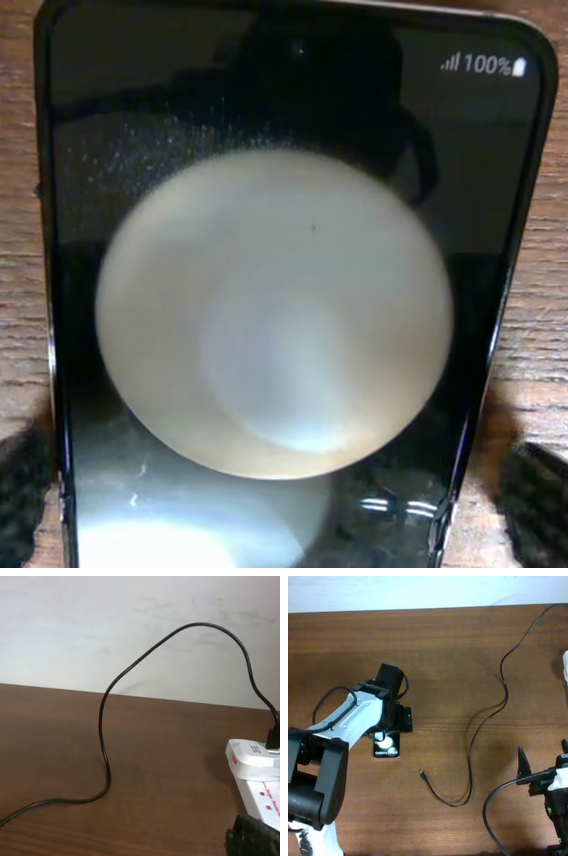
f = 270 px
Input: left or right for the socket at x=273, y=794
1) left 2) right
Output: 2)
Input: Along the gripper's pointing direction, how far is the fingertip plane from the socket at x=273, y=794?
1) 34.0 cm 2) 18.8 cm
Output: 2)
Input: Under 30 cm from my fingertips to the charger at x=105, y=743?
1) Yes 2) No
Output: 2)
